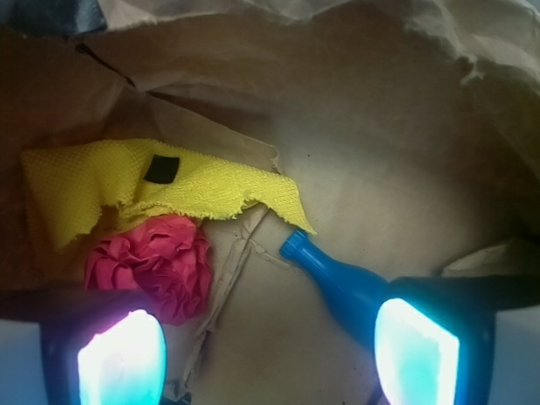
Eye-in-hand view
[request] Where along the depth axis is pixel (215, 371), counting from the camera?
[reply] 14.3 centimeters.
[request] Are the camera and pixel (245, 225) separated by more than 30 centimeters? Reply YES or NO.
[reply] NO.
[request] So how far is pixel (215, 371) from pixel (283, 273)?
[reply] 6.1 centimeters.
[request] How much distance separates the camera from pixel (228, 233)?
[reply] 14.9 centimeters.
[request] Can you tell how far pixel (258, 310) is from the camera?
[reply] 14.7 centimeters.
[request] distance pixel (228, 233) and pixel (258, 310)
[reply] 4.3 centimeters.
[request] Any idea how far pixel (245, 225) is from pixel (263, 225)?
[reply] 1.0 centimeters.
